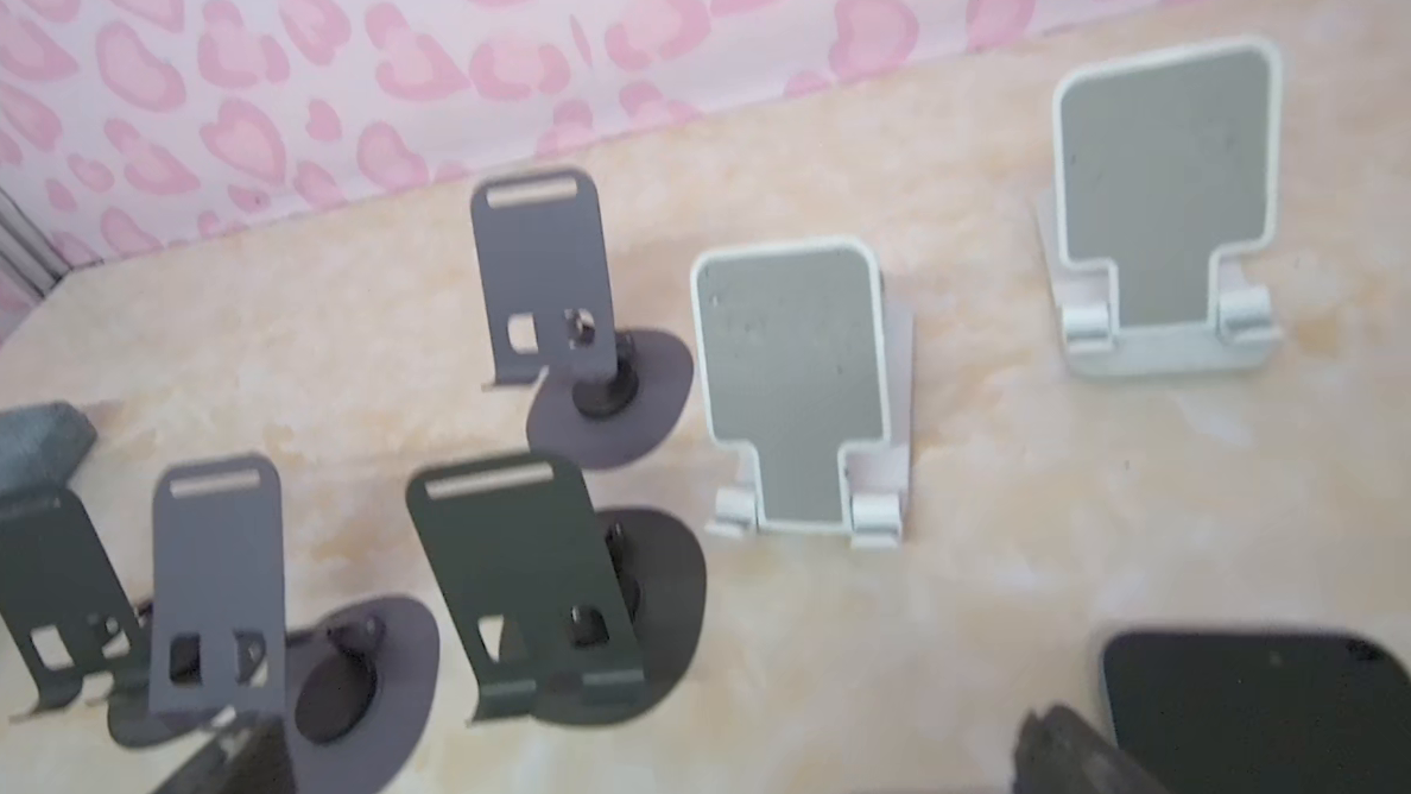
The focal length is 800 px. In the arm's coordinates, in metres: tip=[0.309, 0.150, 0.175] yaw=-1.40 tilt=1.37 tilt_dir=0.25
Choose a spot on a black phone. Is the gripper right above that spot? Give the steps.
Black phone: at (1282, 731)
Going straight down, the gripper lands: below the image
Offset right in the image ≈ 0.117 m
Offset up in the image ≈ 0.051 m
Image right, in the arm's axes = (cos(yaw), sin(yaw)) = (cos(-1.40), sin(-1.40)) = (0.170, -0.985)
Image up, in the arm's axes = (-sin(yaw), cos(yaw)) = (0.985, 0.170)
Move = offset right × image right + offset up × image up = 0.117 × (0.170, -0.985) + 0.051 × (0.985, 0.170) = (0.070, -0.107) m
Target = tip + move = (0.309, 0.150) + (0.070, -0.107) = (0.379, 0.043) m
Distance to move = √(0.070² + (-0.107)²) = 0.128 m
Lined up (within 0.02 m)? 0.128 ≥ 0.02, so no
